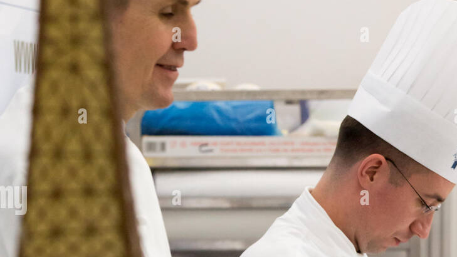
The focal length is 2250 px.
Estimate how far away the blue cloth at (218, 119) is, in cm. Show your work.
Edge pixels: (141, 118), (276, 118)
Physical span ≈ 29.5 cm
Span in pixels = 276 - 141 = 135 px
Distance from the camera = focal length · physical span / span in pixels = 2250 · 29.5 / 135 = 491.7 cm
